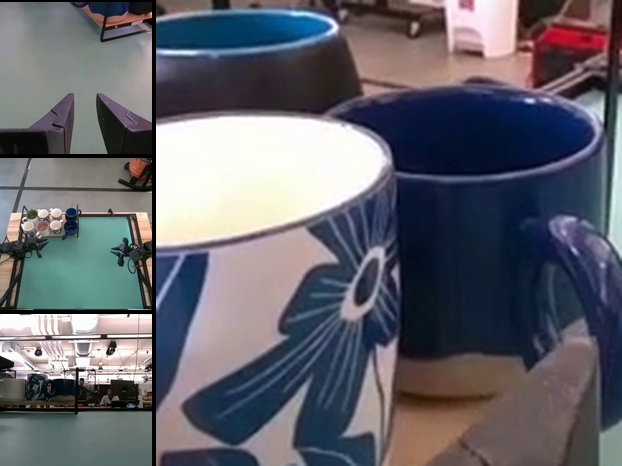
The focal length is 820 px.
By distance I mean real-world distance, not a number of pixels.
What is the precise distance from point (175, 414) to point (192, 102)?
0.501 feet

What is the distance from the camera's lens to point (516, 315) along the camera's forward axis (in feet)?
0.902

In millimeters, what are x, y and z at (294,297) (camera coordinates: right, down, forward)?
(-19, 14, 183)

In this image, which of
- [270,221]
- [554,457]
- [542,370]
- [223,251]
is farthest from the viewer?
[270,221]

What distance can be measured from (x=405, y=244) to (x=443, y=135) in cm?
8.8

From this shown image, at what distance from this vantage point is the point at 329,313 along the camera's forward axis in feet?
0.626

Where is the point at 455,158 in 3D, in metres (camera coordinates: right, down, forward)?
(0.029, -0.031, 0.346)

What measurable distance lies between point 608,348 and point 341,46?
0.181 m

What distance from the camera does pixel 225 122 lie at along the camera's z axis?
0.793 feet

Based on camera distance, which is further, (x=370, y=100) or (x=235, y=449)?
(x=370, y=100)

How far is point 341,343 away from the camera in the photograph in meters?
0.196

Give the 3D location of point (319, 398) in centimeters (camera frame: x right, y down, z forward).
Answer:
(-1.5, 3.8, 19.8)

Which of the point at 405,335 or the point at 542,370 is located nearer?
the point at 542,370

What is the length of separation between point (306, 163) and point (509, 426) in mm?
162

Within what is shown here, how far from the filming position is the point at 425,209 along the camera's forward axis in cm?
26.1

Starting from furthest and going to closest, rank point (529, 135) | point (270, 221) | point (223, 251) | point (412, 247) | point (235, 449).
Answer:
point (529, 135) > point (412, 247) > point (270, 221) > point (235, 449) > point (223, 251)

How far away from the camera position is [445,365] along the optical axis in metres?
0.287

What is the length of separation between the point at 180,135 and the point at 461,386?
0.409ft

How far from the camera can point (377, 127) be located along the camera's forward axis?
13.14 inches

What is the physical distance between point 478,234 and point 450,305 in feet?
0.091

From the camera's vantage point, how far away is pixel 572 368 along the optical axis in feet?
0.303

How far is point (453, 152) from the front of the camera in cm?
34.5

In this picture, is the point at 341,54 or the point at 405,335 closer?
the point at 405,335
